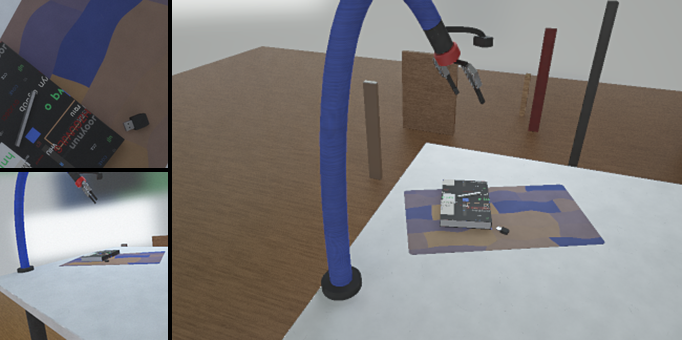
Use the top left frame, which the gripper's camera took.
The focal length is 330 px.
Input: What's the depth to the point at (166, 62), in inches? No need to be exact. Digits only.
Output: 19
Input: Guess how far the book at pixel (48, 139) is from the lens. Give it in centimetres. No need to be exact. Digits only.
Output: 42
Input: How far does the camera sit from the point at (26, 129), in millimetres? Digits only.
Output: 415
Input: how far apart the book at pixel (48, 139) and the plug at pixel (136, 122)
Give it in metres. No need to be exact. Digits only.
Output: 0.13
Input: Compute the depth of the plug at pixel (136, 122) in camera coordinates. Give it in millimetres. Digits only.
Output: 470
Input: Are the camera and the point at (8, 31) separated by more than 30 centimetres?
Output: Yep.
